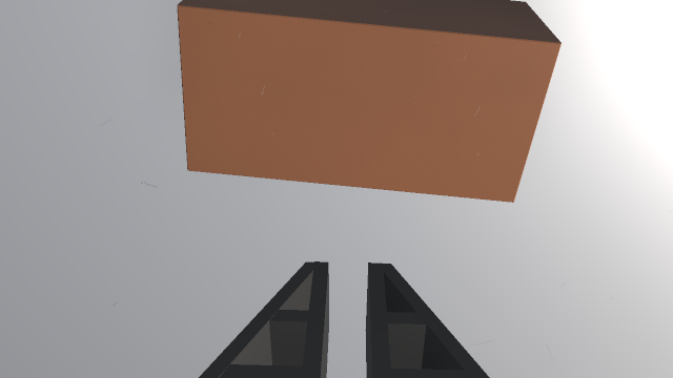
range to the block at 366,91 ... 20.4 centimetres
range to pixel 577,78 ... 25.2 centimetres
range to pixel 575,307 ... 32.3 centimetres
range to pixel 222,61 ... 20.0 centimetres
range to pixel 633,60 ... 24.7 centimetres
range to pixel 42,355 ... 36.7 centimetres
